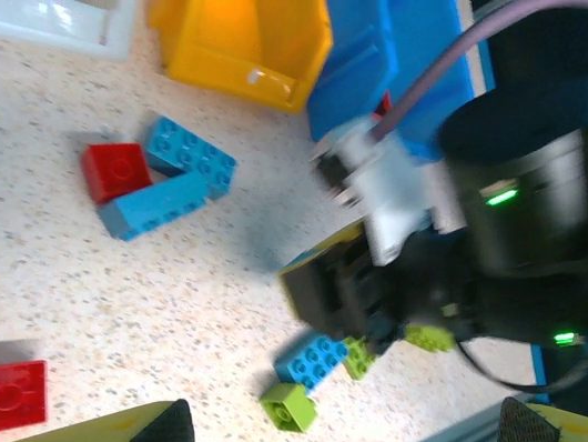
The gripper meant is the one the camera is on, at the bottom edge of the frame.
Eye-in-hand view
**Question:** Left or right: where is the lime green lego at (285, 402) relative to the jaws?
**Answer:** left

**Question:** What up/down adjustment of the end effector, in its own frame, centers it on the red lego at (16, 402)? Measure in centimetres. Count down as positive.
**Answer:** +8.3

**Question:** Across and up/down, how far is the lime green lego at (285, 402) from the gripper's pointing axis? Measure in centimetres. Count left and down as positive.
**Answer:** (+4.4, +15.9)

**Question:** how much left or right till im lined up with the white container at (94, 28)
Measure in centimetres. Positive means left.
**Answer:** +15.1

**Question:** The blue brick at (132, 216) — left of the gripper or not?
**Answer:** yes

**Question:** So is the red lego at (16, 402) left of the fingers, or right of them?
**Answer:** left

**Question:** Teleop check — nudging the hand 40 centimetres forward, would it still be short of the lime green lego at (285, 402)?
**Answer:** no

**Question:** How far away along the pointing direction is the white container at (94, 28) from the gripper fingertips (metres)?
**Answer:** 0.220

